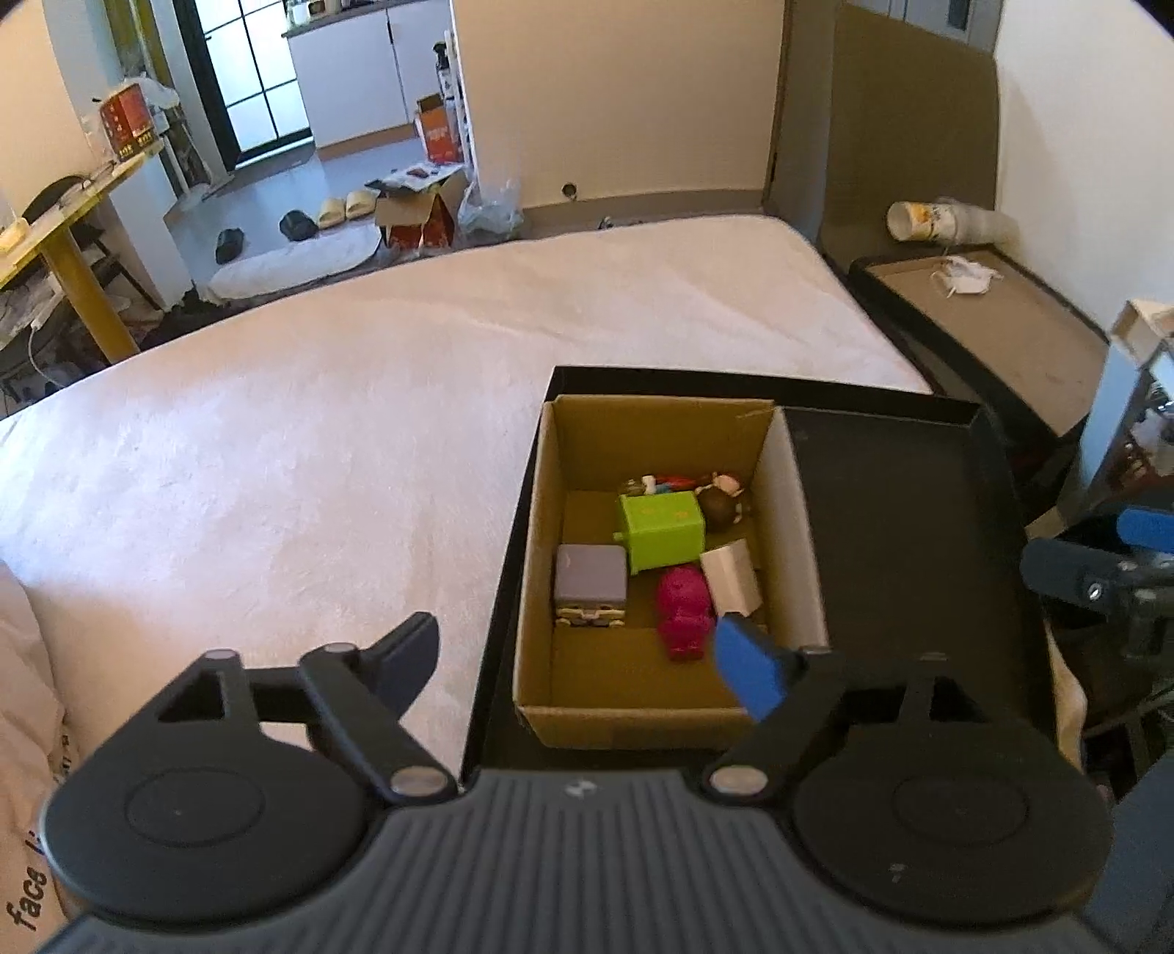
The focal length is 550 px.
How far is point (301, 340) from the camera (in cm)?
57.5
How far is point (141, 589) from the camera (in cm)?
38.5
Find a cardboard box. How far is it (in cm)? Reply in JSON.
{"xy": [413, 220], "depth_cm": 137.6}
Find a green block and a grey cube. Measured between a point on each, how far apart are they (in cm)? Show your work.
Green block: pixel (662, 531), depth: about 33.3 cm
Grey cube: pixel (588, 574), depth: about 33.0 cm
Gap in the image plane: about 5.2 cm
Depth gap = 33.3 - 33.0 = 0.3 cm
Total distance = sqrt(gap in the image plane^2 + depth gap^2) = sqrt(5.2^2 + 0.3^2) = 5.2 cm
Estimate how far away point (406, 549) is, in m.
0.402
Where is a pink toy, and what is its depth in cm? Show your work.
Position in the image: (682, 594)
Edge pixels: (684, 566), (687, 660)
Size in the image = sqrt((687 - 684)^2 + (660 - 566)^2) = 94 px
Actual size: about 5.9 cm
Distance = focal length * actual size / size in the image = 550 * 5.9 / 94 = 34.5 cm
